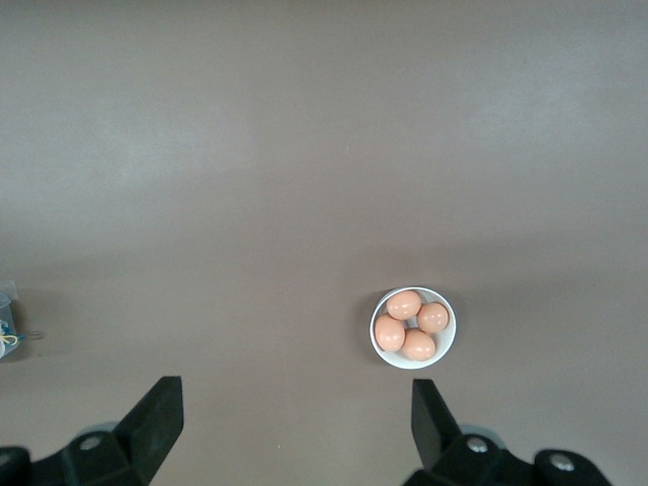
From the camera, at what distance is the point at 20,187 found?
1.784 ft

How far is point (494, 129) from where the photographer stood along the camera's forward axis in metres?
0.54

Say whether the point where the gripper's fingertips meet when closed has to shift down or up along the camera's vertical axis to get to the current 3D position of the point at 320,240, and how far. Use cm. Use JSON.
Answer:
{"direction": "up", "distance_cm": 6.6}

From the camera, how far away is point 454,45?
522 mm

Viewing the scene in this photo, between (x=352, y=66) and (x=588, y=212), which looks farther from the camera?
(x=588, y=212)

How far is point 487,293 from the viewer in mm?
576

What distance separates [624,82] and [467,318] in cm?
39.0

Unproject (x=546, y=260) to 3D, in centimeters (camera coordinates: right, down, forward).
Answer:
(32.2, 2.4, 57.0)

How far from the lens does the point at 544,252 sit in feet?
1.86

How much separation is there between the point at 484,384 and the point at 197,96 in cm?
59.3

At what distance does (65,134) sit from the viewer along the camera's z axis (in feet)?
1.75

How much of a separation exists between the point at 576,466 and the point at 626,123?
0.61 meters

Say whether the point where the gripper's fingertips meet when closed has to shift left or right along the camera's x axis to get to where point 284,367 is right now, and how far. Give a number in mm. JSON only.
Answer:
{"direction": "left", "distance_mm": 53}

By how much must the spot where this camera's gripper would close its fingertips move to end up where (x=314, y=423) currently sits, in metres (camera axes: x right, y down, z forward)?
(-0.008, 0.219, 0.442)

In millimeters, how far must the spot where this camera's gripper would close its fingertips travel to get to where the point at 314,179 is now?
412

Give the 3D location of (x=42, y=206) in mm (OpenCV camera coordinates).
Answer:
(-402, -54, 548)

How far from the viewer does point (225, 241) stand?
560 millimetres

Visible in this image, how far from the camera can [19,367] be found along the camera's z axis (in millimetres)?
586

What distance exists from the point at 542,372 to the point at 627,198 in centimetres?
28.3

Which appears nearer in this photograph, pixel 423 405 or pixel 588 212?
pixel 423 405

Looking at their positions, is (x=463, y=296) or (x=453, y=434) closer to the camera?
(x=453, y=434)

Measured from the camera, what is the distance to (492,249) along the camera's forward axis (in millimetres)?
566

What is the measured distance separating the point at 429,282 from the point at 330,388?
220 mm

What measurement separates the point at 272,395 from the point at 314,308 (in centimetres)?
15.3

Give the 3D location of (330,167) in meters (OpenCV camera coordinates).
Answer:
(0.006, -0.107, 0.545)
